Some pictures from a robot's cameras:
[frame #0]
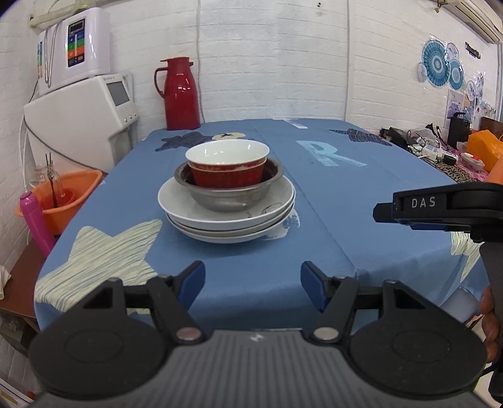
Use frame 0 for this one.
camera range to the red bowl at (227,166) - 26.4 centimetres
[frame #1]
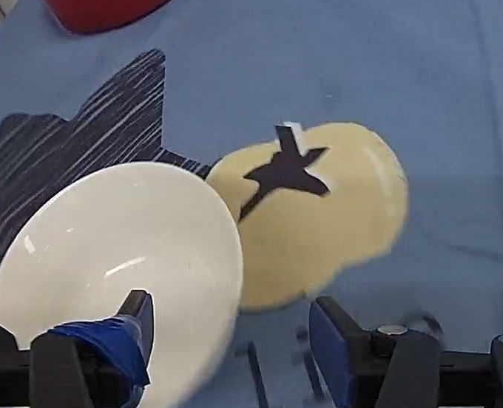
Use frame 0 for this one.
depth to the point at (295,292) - 22.8 centimetres
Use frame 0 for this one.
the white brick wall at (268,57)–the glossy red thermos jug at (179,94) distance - 40.1 centimetres
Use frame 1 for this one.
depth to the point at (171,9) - 37.5 centimetres
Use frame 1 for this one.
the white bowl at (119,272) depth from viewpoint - 24.4 centimetres
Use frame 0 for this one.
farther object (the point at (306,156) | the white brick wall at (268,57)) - The white brick wall at (268,57)
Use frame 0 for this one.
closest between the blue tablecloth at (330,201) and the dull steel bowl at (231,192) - The dull steel bowl
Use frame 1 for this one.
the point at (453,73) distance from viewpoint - 26.4 centimetres
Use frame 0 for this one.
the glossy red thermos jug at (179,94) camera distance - 75.7 centimetres
